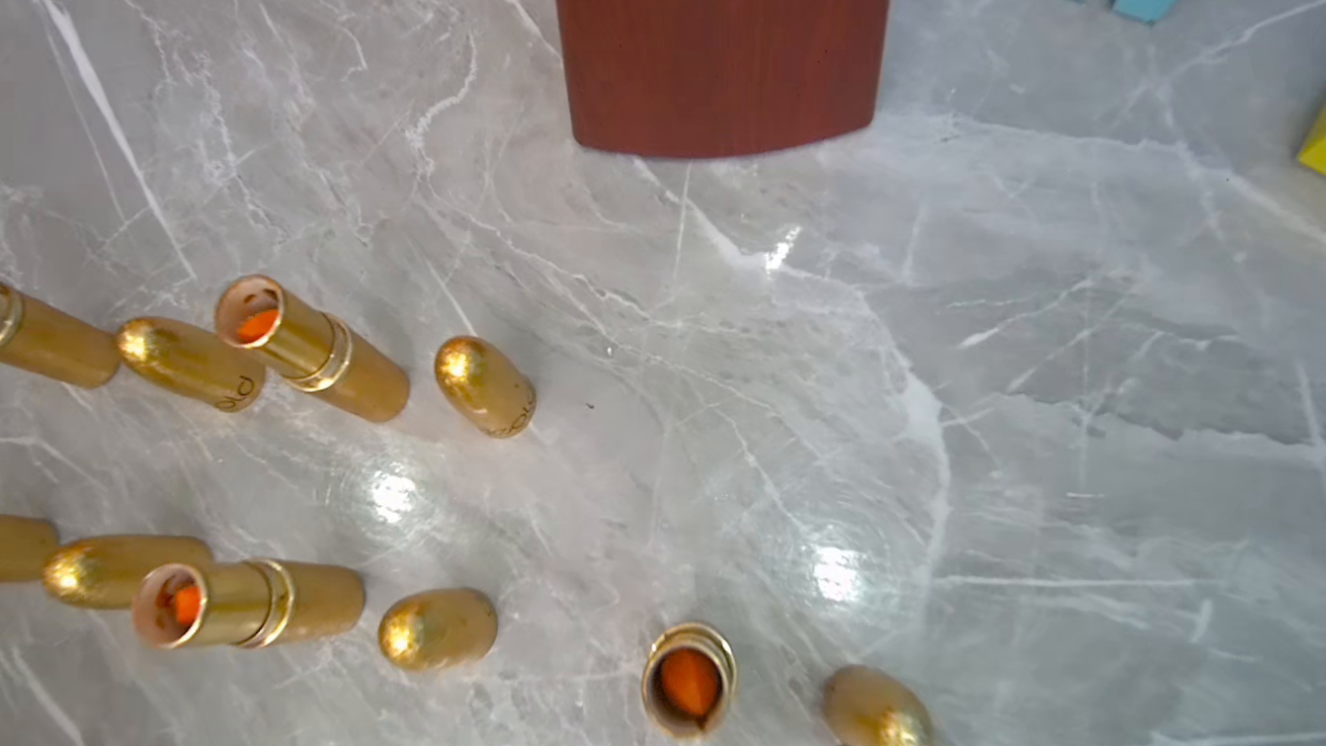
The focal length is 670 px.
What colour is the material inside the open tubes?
It is a bright orange-red.

Grasp planning: width of the loose gold cap at (483, 389)? Answer in millimetres. No need to be exact. Tell me briefly.
18 millimetres wide.

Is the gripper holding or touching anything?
No gripper is visible

Identify the one closer to the camera: the loose gold cap at (483, 389) or the uncapped gold metal lipstick tube at (689, 681). Answer in a sentence.
It's the uncapped gold metal lipstick tube.

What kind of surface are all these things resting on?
They are on a shiny, marble-patterned surface with pale veins.

